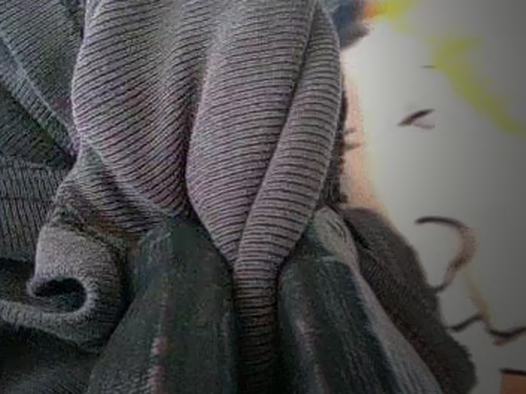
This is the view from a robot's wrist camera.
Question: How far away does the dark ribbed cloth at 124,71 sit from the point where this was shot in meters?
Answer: 0.089 meters

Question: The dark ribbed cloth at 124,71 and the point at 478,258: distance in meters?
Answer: 0.084 meters

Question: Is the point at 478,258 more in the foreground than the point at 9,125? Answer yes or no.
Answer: no

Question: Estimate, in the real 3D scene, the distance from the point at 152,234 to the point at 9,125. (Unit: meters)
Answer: 0.038 meters

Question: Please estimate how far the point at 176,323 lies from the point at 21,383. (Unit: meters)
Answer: 0.035 meters

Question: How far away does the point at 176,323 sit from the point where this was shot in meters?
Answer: 0.065 meters

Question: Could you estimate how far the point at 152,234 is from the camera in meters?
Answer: 0.087 meters

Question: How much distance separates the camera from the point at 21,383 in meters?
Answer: 0.084 meters

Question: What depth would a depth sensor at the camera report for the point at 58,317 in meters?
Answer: 0.080 meters

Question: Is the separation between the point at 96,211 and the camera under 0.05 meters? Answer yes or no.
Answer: no

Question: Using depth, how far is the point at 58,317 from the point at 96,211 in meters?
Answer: 0.019 meters

